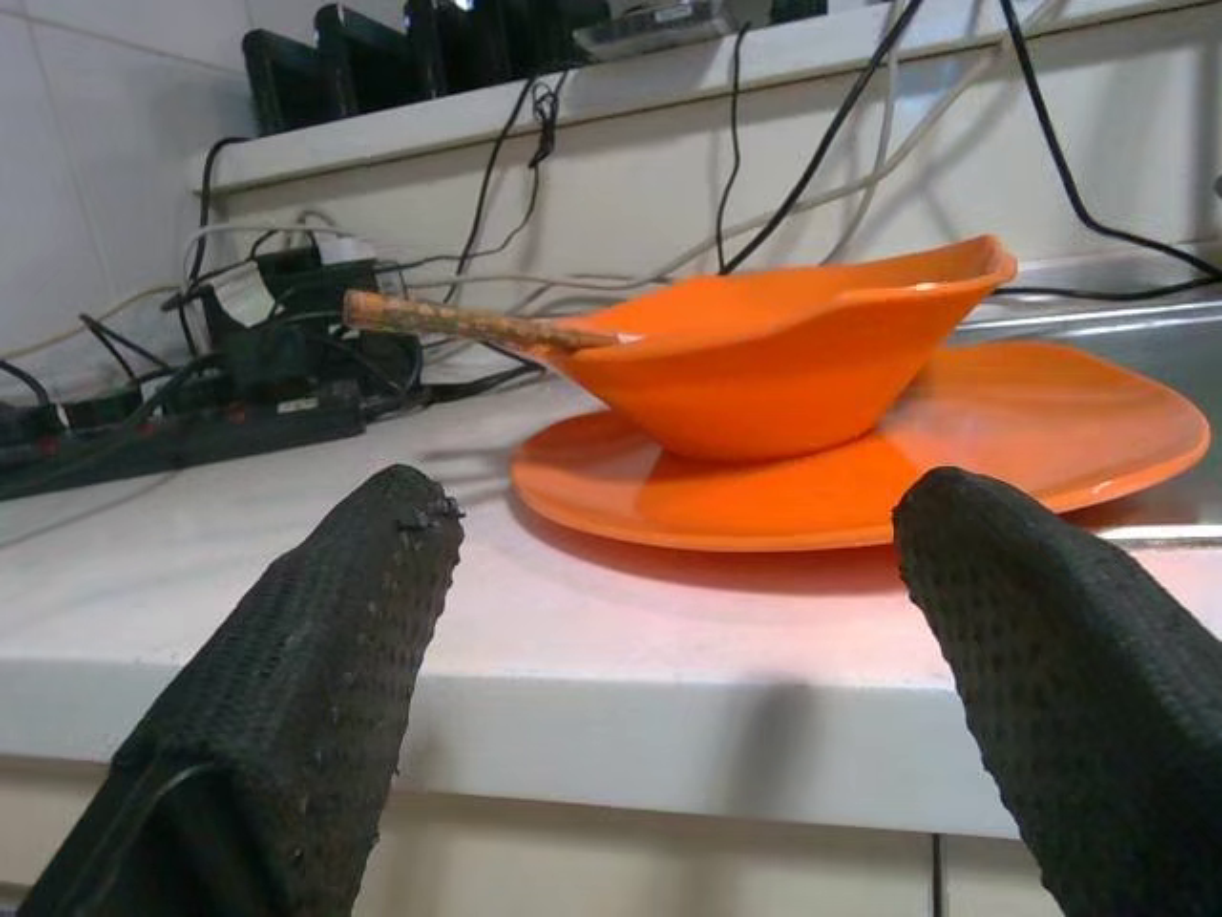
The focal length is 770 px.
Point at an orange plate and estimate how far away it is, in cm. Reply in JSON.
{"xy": [1051, 419], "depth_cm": 27.4}
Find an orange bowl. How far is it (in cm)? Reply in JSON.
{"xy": [770, 363], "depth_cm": 23.8}
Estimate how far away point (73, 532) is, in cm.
37.4
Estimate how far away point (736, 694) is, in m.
0.170
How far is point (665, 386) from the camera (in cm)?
25.5
